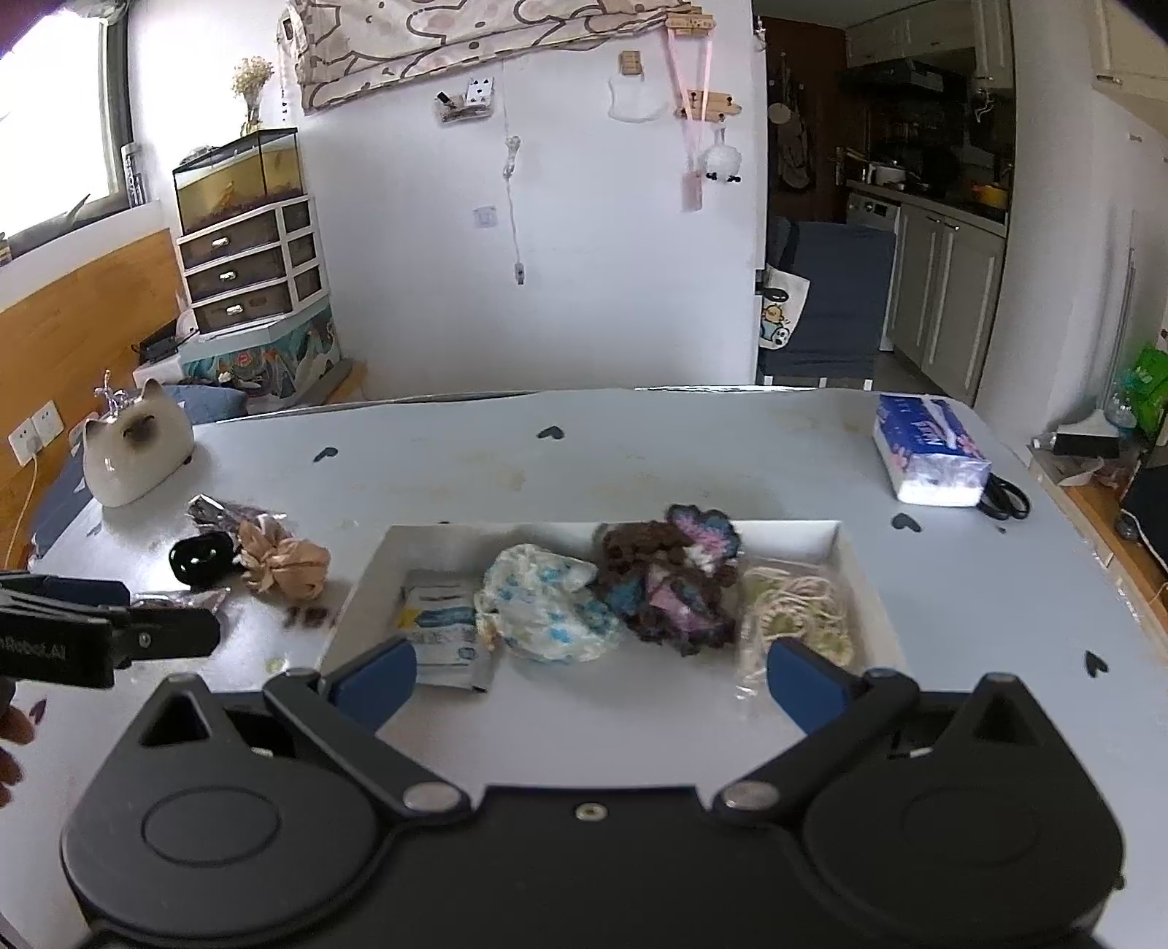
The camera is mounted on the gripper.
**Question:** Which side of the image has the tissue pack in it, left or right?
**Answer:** Right.

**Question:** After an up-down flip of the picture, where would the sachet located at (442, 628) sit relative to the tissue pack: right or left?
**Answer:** Left.

